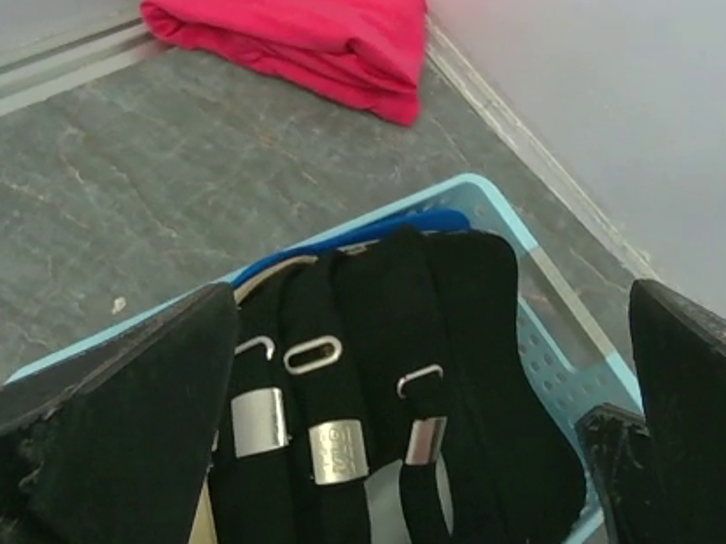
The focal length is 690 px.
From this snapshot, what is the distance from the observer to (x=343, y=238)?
36.3cm

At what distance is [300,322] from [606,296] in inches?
13.42

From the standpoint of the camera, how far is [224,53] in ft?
1.685

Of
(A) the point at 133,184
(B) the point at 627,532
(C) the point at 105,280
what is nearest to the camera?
(B) the point at 627,532

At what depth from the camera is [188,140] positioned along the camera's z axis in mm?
483

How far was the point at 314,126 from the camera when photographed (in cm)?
52.0

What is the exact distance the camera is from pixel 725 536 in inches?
3.84

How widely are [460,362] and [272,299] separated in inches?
5.81

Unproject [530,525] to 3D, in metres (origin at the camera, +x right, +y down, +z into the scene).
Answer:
(0.086, 0.130, 0.353)

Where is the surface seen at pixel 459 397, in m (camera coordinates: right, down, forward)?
(0.055, 0.070, 0.388)

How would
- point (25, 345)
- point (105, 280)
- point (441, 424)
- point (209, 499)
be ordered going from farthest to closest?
point (105, 280) > point (25, 345) > point (441, 424) > point (209, 499)

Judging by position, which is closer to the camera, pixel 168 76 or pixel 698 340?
pixel 698 340

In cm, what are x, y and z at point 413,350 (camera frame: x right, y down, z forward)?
(2.2, 3.3, 29.3)

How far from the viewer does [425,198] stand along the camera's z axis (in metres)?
0.417

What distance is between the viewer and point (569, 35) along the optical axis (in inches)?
19.61

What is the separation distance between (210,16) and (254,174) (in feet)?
0.395

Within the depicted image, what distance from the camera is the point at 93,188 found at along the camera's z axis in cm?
44.9

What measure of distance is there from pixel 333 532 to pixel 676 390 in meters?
0.152

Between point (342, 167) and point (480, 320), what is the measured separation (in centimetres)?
17.3

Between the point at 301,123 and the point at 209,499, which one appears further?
the point at 301,123

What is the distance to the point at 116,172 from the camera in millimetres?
458

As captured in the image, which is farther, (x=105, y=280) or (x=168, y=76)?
(x=168, y=76)

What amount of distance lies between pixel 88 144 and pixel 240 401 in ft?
0.913
